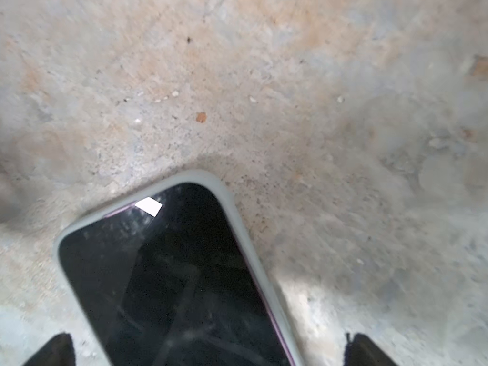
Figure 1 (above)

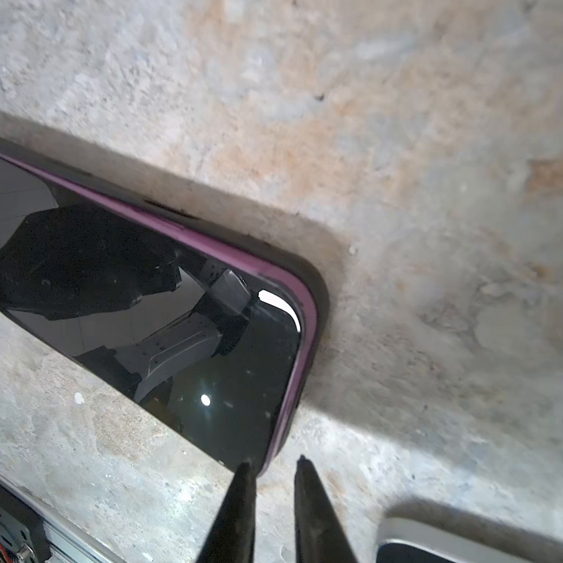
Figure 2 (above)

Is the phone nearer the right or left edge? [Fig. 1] left
